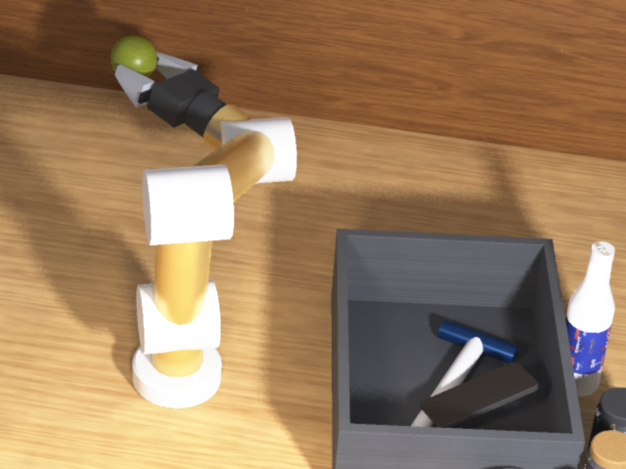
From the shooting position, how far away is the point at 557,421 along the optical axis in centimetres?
235.8

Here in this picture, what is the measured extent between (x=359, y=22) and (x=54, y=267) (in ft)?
2.025

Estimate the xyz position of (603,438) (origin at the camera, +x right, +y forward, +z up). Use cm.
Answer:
(35.2, 222.1, -24.7)

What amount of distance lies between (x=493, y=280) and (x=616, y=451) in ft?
1.427

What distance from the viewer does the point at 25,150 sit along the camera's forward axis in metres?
2.839

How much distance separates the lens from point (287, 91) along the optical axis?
293.4cm

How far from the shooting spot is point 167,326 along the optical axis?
7.664 feet

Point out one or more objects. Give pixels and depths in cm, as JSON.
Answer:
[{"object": "phone", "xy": [478, 396], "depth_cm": 238.1}]

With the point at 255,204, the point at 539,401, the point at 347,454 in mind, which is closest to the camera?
the point at 347,454

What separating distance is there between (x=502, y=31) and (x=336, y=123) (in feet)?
1.043

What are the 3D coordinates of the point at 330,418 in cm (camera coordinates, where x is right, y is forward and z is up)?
(2.2, 240.9, -24.2)

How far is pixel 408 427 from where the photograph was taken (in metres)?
2.232

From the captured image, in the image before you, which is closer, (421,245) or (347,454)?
(347,454)

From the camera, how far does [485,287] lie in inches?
101.69

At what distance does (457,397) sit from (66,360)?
52.8 centimetres

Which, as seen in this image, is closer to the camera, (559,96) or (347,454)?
(347,454)

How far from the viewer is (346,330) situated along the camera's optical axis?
2.367 m

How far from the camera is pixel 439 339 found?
100.10 inches
